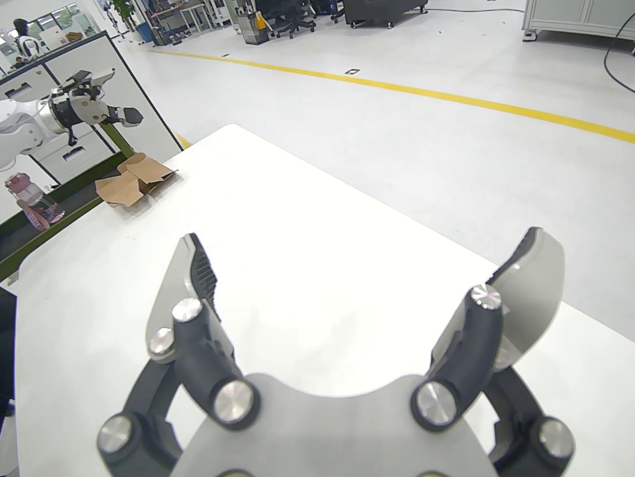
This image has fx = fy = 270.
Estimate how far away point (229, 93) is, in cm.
241.5
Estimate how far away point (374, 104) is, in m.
2.04
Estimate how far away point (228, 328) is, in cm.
33.8
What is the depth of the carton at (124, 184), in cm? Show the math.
Physical span ≈ 13.1 cm
Opposite edges: (103, 200), (157, 162)
Span in pixels = √((157 - 103)² + (200 - 162)²) = 66 px
Distance from the camera = focal length × physical span / span in pixels = 270 × 13.1 / 66 = 53.6 cm
